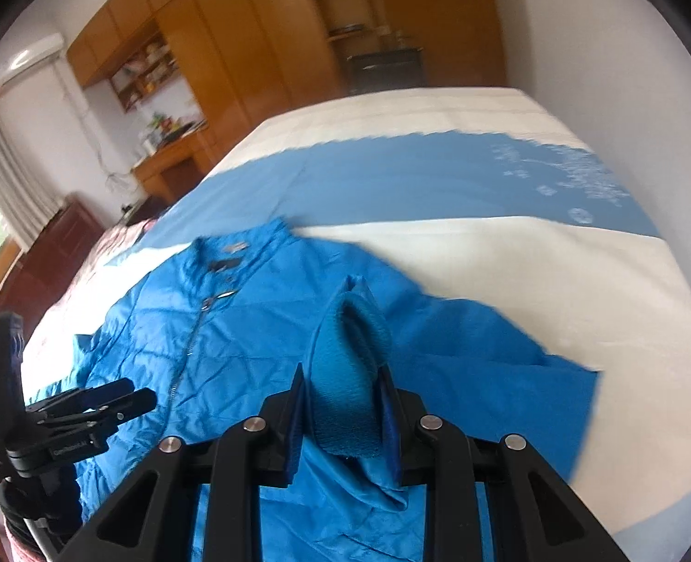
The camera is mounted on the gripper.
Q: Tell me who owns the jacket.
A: I can't tell from the photo.
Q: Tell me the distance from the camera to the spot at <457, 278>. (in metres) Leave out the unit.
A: 0.246
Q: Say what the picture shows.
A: A black gripper holds up part of a blue zip-up jacket spread on a bed, with another black gripper at the left and wooden cabinets behind.
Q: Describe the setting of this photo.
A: It is a bedroom, with a bed covered in cream and blue bedding and wooden cabinets in the background.
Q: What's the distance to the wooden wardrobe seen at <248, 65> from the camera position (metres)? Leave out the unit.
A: 1.430
